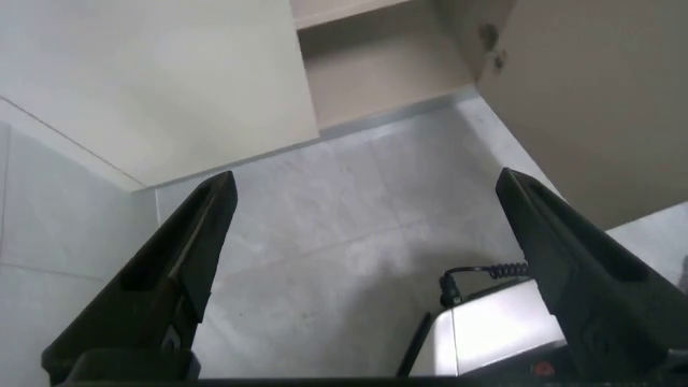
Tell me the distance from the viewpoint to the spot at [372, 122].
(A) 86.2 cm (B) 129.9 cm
(A) 86.2 cm
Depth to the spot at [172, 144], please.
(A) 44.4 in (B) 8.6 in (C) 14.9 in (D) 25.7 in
(D) 25.7 in
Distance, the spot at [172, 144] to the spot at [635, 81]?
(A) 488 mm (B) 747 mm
(B) 747 mm
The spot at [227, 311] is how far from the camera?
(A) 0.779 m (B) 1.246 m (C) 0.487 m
(A) 0.779 m
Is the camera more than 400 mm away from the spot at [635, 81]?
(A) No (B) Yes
(B) Yes
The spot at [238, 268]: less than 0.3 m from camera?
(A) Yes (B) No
(B) No
